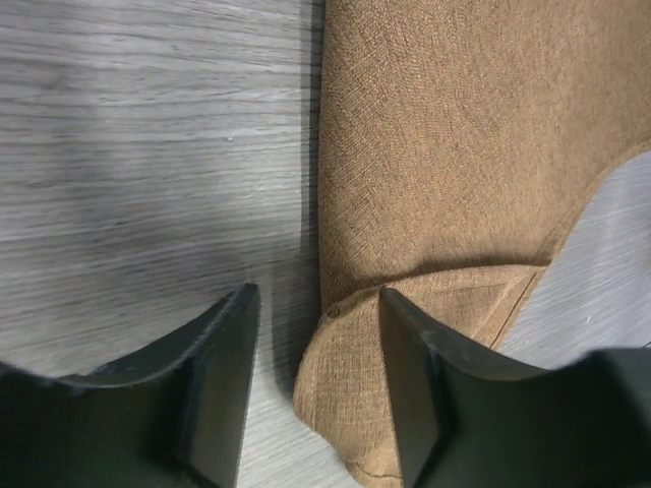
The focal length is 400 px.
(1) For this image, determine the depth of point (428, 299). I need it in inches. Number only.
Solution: 7.6
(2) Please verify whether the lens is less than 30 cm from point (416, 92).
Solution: yes
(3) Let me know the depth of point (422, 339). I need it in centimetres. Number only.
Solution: 9.2
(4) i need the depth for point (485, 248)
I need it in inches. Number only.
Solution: 9.3
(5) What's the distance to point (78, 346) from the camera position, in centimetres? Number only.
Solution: 12.4
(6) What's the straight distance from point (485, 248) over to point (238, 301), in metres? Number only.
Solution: 0.167
